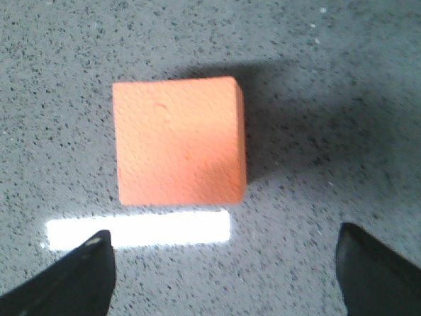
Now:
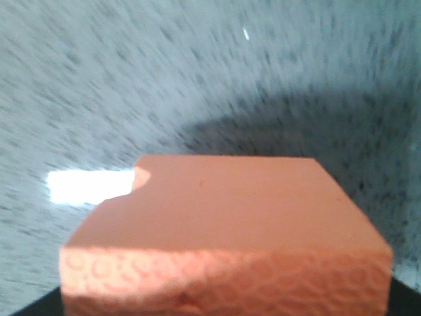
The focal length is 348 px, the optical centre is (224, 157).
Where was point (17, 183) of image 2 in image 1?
[57, 111]
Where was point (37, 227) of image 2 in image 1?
[69, 140]
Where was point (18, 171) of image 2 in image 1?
[58, 102]
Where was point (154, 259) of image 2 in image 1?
moved
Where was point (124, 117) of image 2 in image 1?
[126, 62]
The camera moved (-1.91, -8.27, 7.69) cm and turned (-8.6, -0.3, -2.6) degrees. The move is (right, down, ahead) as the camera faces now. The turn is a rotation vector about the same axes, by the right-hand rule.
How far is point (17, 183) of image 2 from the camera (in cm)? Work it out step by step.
Same point in image 1: (57, 111)
Lens distortion: small
With the camera's turn undone = (57, 111) rotated by (8.6, 0.3, 2.6) degrees = (57, 49)
Parallax in y = 49 - 183 = -134 px
Pixels from centre = 49 - 157 = -108 px
Depth = (focal length * move down - pixels from centre * move ahead) / parallax = (348 * (-8.27) - (-108) * 7.69) / (-134) = (-2877.96 - (-830.52)) / (-134) = -2047.44 / (-134) = 15.3 cm
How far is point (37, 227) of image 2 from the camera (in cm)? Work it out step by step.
Same point in image 1: (69, 140)
Lens distortion: small
With the camera's turn undone = (69, 140) rotated by (8.6, 0.3, 2.6) degrees = (70, 80)
Parallax in y = 80 - 227 = -147 px
Pixels from centre = 80 - 157 = -77 px
Depth = (focal length * move down - pixels from centre * move ahead) / parallax = (348 * (-8.27) - (-77) * 7.69) / (-147) = (-2877.96 - (-592.13)) / (-147) = -2285.83 / (-147) = 15.5 cm
